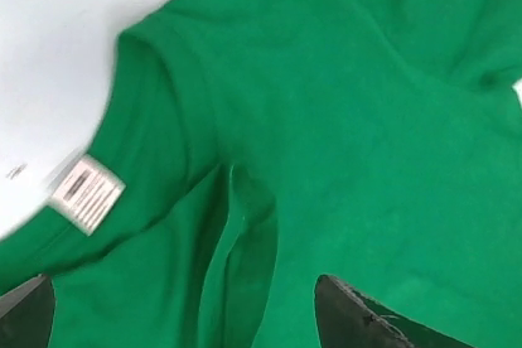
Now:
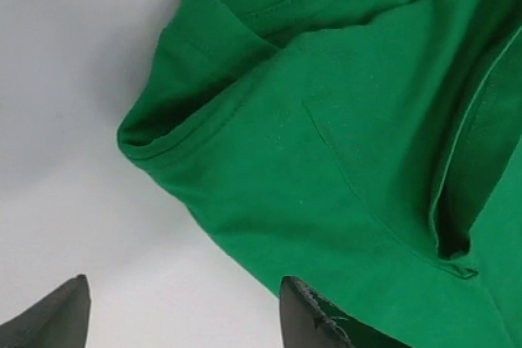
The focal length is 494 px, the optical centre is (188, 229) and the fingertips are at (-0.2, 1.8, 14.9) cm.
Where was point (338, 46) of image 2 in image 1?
[82, 279]
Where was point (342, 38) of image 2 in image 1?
[84, 272]
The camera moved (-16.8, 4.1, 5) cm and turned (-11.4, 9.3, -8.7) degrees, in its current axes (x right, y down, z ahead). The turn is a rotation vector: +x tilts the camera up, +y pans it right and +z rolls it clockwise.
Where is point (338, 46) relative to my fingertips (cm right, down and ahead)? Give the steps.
Match in image 1: (82, 279)
Lens distortion: small
With the camera's turn undone = (82, 279) rotated by (11.4, -9.3, 8.7) degrees = (-5, 157)
Shift in x = -5 − 338 = -343 px
Pixels from centre = -5 − 188 = -193 px
Depth = (focal length × move right − pixels from centre × move ahead) / shift = (494 × (-16.8) − (-193) × 5) / (-343) = (-8299.2 − (-965)) / (-343) = -7334.2 / (-343) = 21.4 cm
Right of the camera = (x − centre x) × depth / focal length = (338 − 188) × 21.4 / 494 = 6.5 cm
Down from the camera = (y − centre y) × depth / focal length = (46 − 229) × 21.4 / 494 = -7.9 cm
Offset = (right, down, depth) − fingertips = (6.5, -7.9, 21.4) − (-0.2, 1.8, 14.9) = (6.7, -9.7, 6.5) cm
Would closing now pinch that exact spot? no
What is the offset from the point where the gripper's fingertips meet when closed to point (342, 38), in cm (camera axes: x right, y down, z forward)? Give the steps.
Match in image 1: (84, 272)
Lens distortion: small
With the camera's turn undone = (84, 272) rotated by (11.4, -9.3, 8.7) degrees = (-2, 150)
Shift in x = -2 − 342 = -344 px
Pixels from centre = -2 − 188 = -190 px
Depth = (focal length × move right − pixels from centre × move ahead) / shift = (494 × (-16.8) − (-190) × 5) / (-344) = (-8299.2 − (-950)) / (-344) = -7349.2 / (-344) = 21.4 cm
Right of the camera = (x − centre x) × depth / focal length = (342 − 188) × 21.4 / 494 = 6.7 cm
Down from the camera = (y − centre y) × depth / focal length = (38 − 229) × 21.4 / 494 = -8.3 cm
Offset = (right, down, depth) − fingertips = (6.7, -8.3, 21.4) − (-0.2, 1.8, 14.9) = (6.9, -10.1, 6.5) cm
Would closing now pinch that exact spot? no
